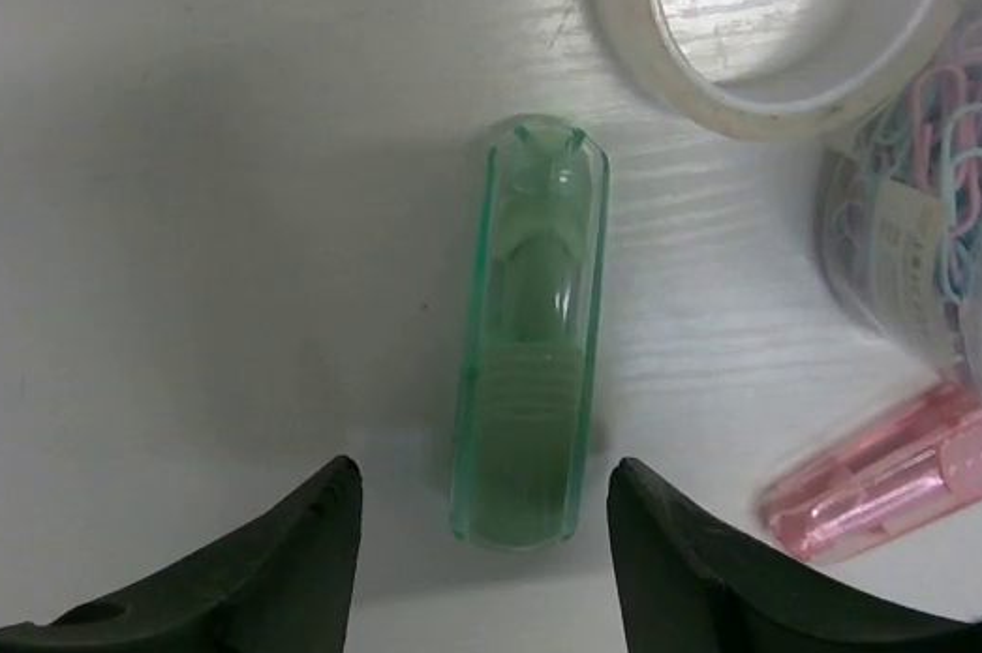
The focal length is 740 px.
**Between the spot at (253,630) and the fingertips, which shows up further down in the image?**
The spot at (253,630)

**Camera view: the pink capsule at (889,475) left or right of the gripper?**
Right

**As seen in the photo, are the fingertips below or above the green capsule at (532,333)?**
Below

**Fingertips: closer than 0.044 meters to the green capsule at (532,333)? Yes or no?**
Yes

